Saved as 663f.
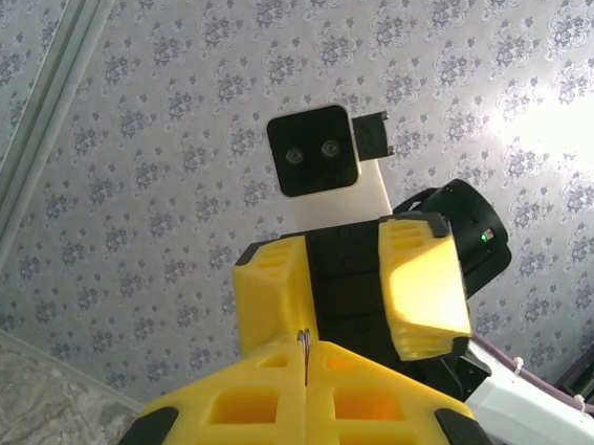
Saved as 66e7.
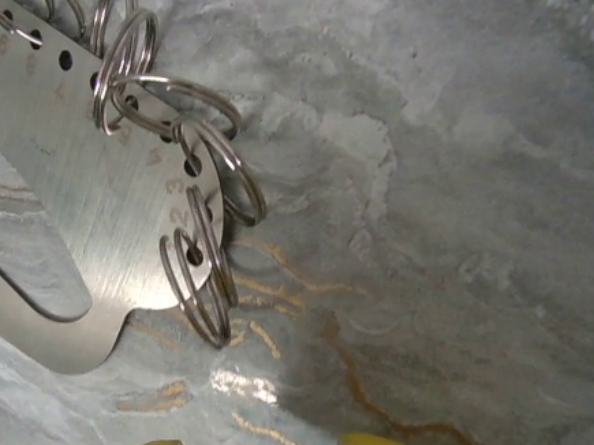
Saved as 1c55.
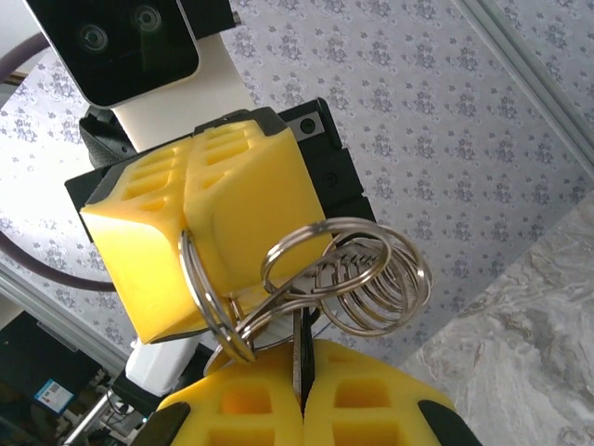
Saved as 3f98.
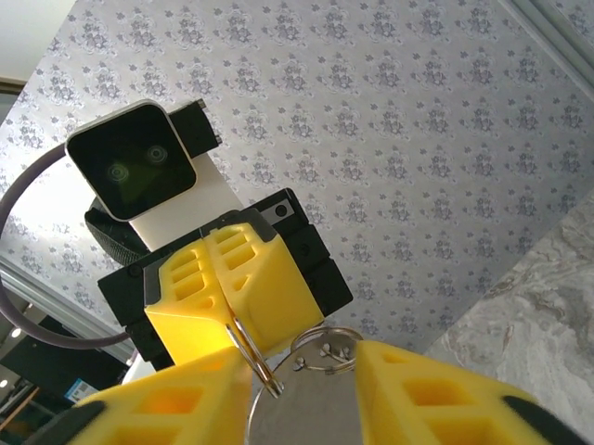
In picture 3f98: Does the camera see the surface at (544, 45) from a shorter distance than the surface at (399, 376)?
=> no
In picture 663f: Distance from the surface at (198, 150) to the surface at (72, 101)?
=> Around 22.1 centimetres, point to point.
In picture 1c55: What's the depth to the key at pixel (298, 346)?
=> 7.8 centimetres.
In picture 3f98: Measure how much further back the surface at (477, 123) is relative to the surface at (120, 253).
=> Estimated 44.7 centimetres.
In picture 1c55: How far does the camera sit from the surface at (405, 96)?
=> Around 71.6 centimetres.
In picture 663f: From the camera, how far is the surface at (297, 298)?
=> Maybe 14.6 centimetres.
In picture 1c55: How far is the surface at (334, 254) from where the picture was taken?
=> 8.1 centimetres.
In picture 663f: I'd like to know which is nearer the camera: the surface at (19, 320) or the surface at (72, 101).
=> That's the surface at (72, 101).
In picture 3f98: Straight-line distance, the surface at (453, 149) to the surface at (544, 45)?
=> I get 23.7 centimetres.
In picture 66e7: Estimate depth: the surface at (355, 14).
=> I'd estimate 8.7 centimetres.
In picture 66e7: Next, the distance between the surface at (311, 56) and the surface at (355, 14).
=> Just about 0.9 centimetres.
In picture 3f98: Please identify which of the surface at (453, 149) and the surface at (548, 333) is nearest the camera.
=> The surface at (548, 333) is closest.
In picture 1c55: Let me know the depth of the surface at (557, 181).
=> It's 77.1 centimetres away.
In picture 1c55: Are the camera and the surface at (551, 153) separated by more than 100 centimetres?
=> no
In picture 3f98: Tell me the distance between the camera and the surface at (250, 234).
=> It's about 13.5 centimetres away.
